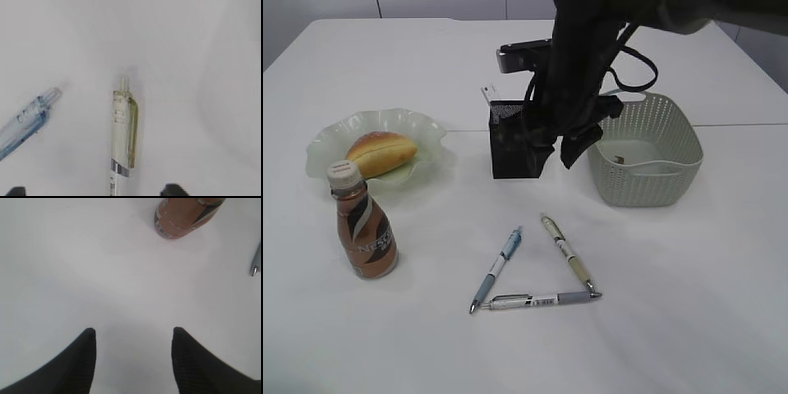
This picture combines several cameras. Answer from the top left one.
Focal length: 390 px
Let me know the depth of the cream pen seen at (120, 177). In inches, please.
9.5in
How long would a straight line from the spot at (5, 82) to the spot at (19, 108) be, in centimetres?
1.9cm
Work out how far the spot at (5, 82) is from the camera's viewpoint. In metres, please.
0.243m
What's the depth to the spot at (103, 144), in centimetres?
24.9cm
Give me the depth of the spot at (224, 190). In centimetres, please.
25.4cm
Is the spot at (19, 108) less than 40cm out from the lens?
yes
